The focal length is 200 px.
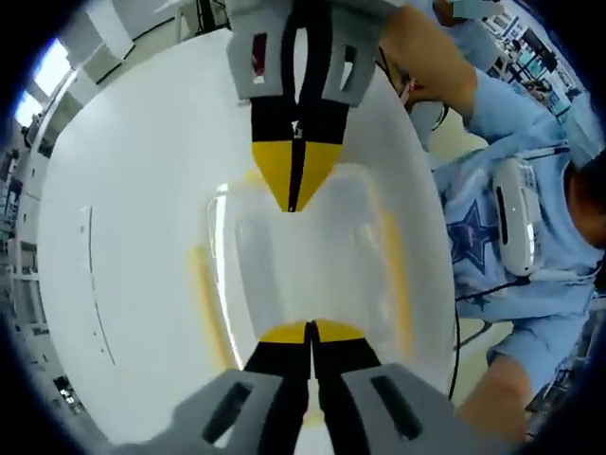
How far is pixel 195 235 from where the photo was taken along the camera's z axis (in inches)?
7.71

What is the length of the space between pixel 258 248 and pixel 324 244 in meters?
0.067

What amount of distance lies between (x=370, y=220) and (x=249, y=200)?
0.131 m

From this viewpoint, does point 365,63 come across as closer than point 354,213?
Yes

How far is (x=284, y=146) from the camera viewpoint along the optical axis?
0.296 feet

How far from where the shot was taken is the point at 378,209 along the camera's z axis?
0.688 ft

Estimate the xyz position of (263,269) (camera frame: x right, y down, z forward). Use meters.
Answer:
(-0.044, 0.043, 0.194)

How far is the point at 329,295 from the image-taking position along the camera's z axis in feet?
0.633

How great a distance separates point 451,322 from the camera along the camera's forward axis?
19.1cm

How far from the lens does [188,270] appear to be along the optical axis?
0.621ft

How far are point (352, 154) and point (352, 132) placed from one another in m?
0.034

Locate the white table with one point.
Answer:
[133, 219]

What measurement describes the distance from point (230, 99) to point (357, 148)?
7.49 inches

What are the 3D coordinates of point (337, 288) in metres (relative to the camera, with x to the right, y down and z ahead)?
(0.030, 0.063, 0.194)

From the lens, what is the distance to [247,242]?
198 millimetres

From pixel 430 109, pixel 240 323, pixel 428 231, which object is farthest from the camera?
pixel 430 109

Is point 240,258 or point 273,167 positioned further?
point 240,258

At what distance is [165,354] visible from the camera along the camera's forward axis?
0.552ft
